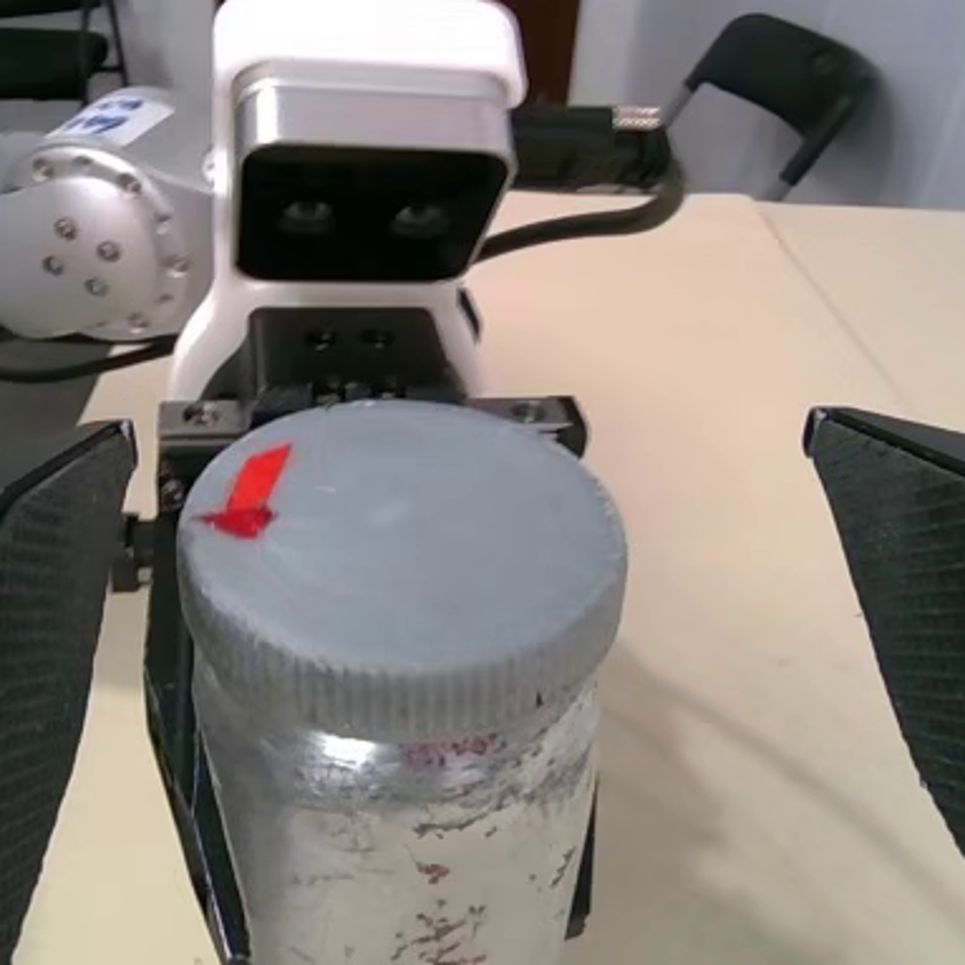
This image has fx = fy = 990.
**What's the minimum gripper opening that fits around the lid?
a: 21 millimetres
b: 10 millimetres
c: 42 millimetres**
c

**What's the camera's distance to the red strip?
a: 38 millimetres
b: 99 millimetres
c: 24 millimetres
d: 61 millimetres**
b

